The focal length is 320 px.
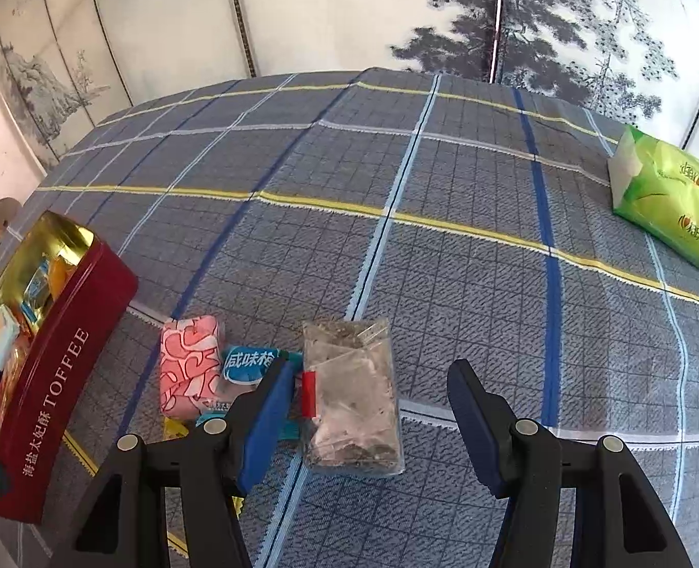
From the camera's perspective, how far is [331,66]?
0.510 meters

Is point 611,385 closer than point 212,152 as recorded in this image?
Yes

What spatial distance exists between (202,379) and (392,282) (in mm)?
106

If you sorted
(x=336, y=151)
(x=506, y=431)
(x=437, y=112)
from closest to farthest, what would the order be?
1. (x=506, y=431)
2. (x=336, y=151)
3. (x=437, y=112)

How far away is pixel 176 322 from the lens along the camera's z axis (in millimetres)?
139

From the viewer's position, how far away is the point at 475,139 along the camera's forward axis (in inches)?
9.42

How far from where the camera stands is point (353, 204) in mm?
203

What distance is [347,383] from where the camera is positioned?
0.366 ft

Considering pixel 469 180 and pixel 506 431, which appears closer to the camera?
pixel 506 431

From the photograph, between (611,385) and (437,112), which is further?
(437,112)

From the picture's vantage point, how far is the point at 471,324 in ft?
0.480

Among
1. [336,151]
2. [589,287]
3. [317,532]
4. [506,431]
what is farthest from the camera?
[336,151]

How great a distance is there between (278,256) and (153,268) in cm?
9.9

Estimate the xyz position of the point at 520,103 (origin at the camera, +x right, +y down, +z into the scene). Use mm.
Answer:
(196, -211, 284)

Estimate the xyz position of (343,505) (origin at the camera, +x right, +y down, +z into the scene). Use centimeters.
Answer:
(-0.4, 9.1, 10.8)

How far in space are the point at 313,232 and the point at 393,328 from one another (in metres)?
0.080

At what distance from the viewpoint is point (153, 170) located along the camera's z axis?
0.924 ft

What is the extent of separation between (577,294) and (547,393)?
0.211ft

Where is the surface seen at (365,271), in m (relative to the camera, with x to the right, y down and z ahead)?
(0.009, -0.007, 0.172)

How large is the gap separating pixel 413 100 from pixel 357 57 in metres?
0.294

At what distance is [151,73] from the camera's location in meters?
0.591

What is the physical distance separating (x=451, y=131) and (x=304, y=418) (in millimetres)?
256

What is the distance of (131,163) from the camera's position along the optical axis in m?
0.306
